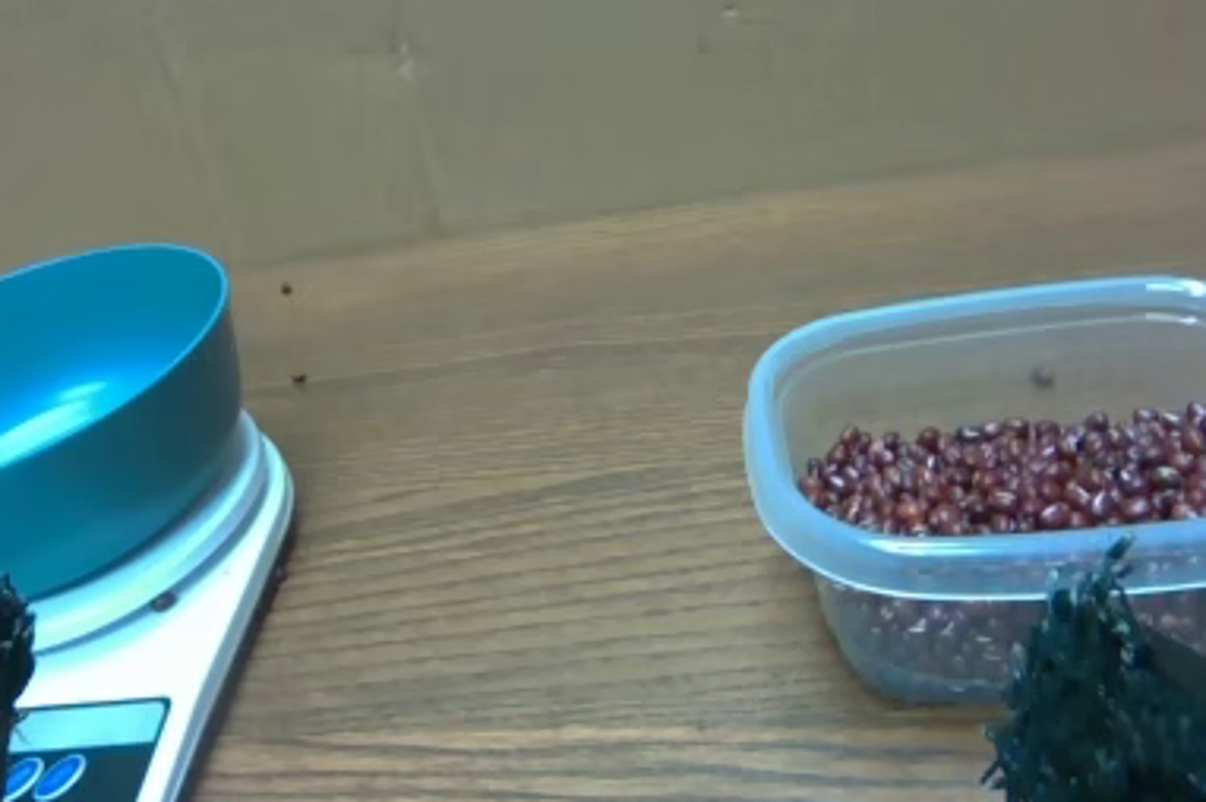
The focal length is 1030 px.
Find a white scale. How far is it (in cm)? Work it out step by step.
Pixel: (143, 633)
Opposite edges: (48, 597), (233, 671)
Apparent span = sqrt((233 - 48)^2 + (671 - 597)^2) = 199 px
Actual span ≈ 6.7 cm
Distance from the camera = focal length * actual span / apparent span = 1030 * 6.7 / 199 = 34.7 cm
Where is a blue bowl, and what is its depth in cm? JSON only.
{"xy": [74, 367], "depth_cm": 44.6}
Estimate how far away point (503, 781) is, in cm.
29.1
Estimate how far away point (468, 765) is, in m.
0.298
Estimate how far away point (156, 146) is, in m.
0.644
